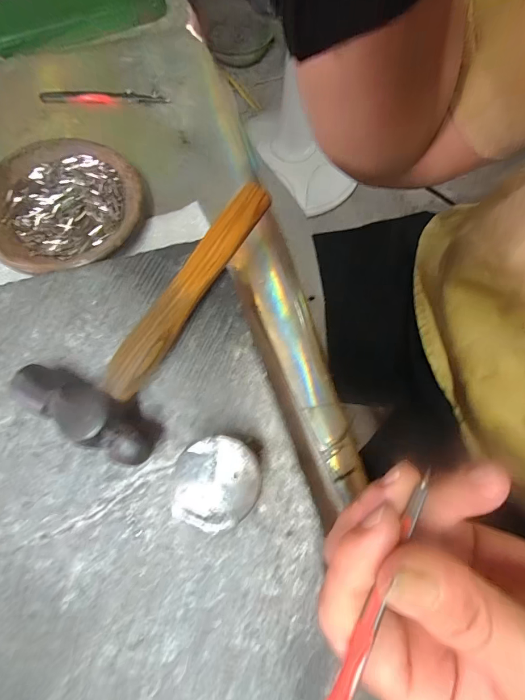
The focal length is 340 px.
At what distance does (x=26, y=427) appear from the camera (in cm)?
15.4

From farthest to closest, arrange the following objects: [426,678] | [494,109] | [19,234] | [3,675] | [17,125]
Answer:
[17,125]
[19,234]
[494,109]
[3,675]
[426,678]

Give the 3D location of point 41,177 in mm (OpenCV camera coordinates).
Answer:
(-167, -130, 257)

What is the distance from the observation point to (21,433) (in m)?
0.153

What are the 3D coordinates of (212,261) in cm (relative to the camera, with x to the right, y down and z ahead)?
(-2.5, -4.5, 17.2)

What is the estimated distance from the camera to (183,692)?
5.06 inches

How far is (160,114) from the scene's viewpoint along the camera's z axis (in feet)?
0.949

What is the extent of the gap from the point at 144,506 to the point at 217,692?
7.3 centimetres

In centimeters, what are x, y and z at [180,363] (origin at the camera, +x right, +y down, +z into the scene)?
(-4.0, 0.7, 16.7)

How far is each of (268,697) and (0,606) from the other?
110 millimetres

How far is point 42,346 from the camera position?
0.166 m

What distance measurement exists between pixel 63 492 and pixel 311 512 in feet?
0.354

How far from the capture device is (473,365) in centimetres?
25.8

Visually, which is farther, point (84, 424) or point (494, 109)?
point (494, 109)

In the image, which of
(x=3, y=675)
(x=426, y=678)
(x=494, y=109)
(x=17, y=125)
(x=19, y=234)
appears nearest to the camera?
(x=426, y=678)

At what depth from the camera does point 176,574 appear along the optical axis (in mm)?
140

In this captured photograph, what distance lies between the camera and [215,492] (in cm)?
13.2

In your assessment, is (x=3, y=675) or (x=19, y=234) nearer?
(x=3, y=675)

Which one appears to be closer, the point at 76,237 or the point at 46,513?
the point at 46,513

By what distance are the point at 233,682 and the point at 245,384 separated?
4.58 inches

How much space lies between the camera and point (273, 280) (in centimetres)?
25.0

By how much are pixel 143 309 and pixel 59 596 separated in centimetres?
12.7

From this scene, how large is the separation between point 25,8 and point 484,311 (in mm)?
467
